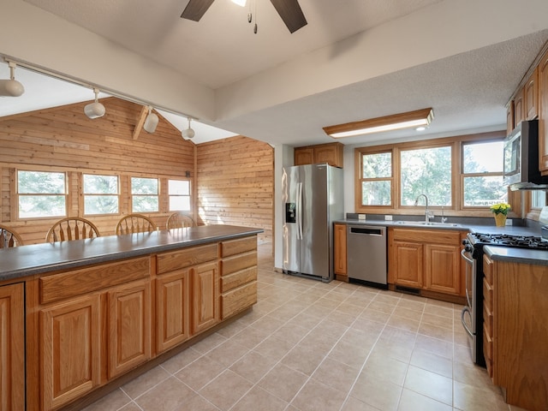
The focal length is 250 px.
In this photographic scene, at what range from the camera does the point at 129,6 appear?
170cm

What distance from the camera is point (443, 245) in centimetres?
302

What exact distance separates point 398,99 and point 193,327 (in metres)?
2.74

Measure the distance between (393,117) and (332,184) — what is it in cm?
136

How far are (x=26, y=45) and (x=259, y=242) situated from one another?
5635mm

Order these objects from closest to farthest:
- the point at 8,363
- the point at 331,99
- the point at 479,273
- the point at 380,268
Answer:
the point at 8,363
the point at 479,273
the point at 331,99
the point at 380,268

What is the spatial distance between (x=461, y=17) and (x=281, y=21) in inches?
46.1

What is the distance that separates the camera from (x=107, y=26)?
1.89 m

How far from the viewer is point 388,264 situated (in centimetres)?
343

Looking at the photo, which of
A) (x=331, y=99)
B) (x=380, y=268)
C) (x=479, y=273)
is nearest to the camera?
(x=479, y=273)

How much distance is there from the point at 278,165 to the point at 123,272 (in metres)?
3.09

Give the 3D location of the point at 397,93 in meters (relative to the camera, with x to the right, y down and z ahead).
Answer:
(1.09, -0.98, 2.21)

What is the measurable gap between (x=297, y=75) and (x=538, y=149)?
189 cm

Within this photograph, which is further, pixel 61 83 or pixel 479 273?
pixel 61 83

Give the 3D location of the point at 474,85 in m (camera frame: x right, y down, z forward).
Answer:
(1.65, -0.99, 2.06)

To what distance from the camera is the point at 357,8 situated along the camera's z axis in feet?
5.52

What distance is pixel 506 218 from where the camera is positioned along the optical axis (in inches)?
118

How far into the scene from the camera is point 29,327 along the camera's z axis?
4.12 feet

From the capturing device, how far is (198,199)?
8.30 meters

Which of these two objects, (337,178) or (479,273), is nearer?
(479,273)

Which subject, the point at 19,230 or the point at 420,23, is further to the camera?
the point at 19,230

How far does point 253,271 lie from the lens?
274cm

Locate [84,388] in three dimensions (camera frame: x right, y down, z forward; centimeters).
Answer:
(-110, 106, 146)
